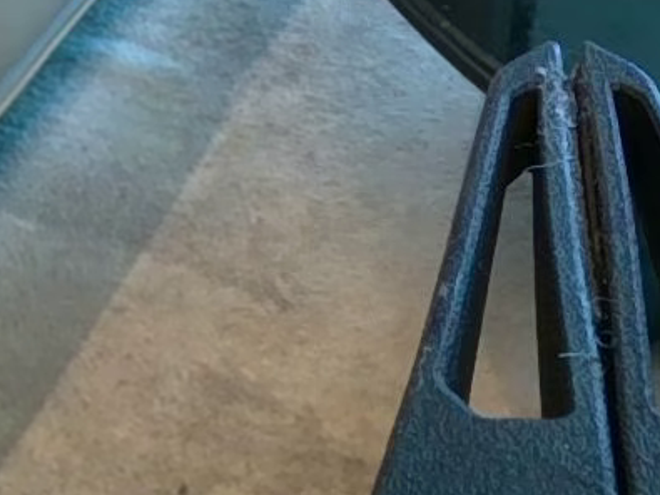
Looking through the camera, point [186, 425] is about 36 inches away.
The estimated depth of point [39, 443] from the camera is 36 inches.
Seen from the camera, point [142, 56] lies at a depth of 47 inches.
